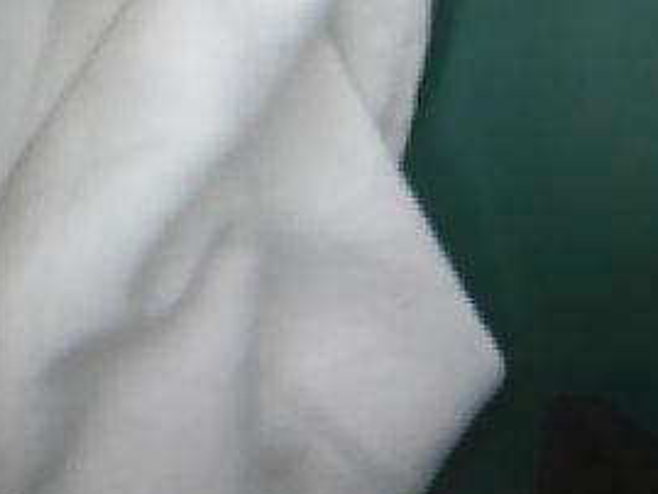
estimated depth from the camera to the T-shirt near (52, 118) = 12 centimeters
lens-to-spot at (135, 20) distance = 12 centimeters
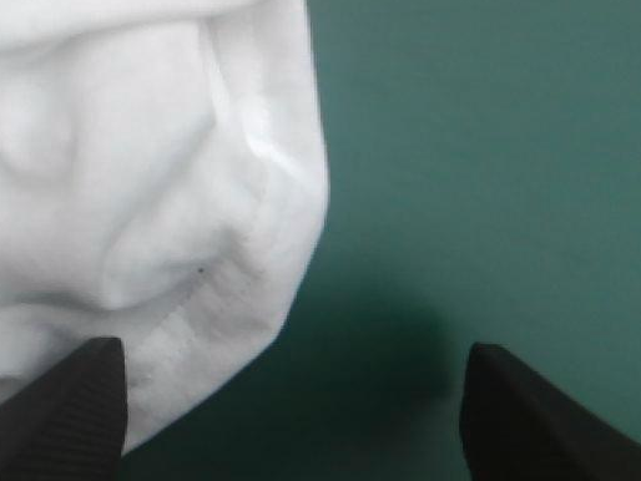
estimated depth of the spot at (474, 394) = 12 centimeters
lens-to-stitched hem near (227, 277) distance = 12 centimeters
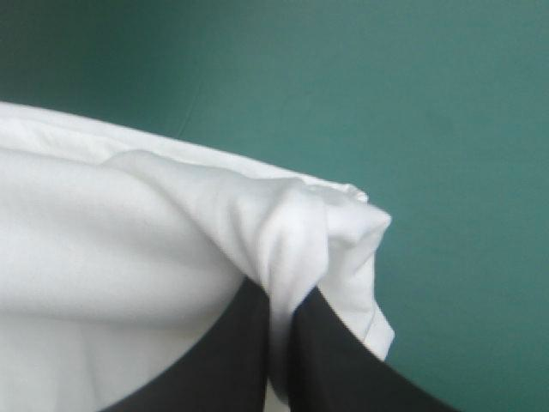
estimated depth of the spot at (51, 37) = 20 centimeters
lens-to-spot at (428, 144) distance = 19 centimeters
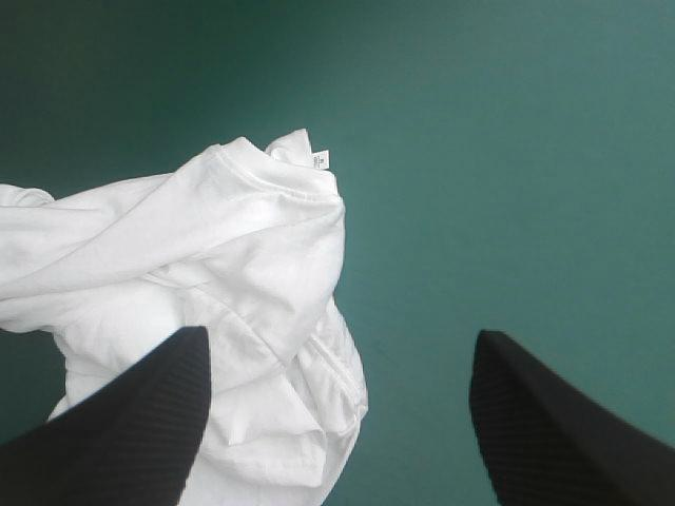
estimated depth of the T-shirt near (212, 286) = 35 centimeters
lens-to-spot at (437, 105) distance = 42 centimeters
